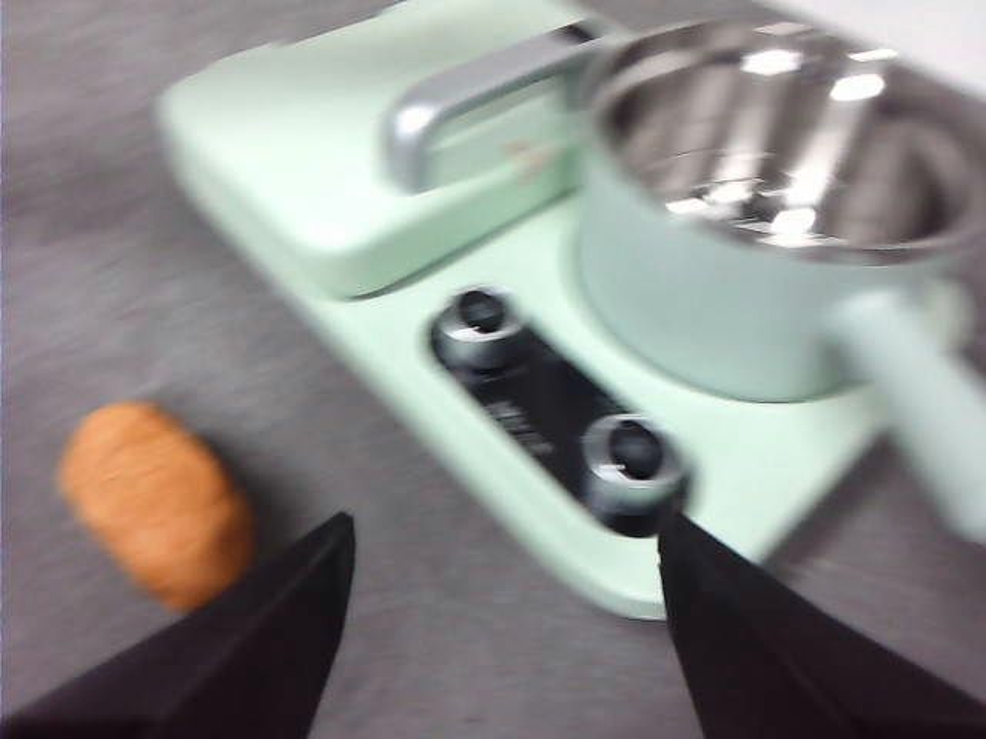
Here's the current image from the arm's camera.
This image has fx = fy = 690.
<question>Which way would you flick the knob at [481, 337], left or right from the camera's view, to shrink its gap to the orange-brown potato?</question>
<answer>left</answer>
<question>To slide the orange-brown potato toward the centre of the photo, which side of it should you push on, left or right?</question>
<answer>left</answer>
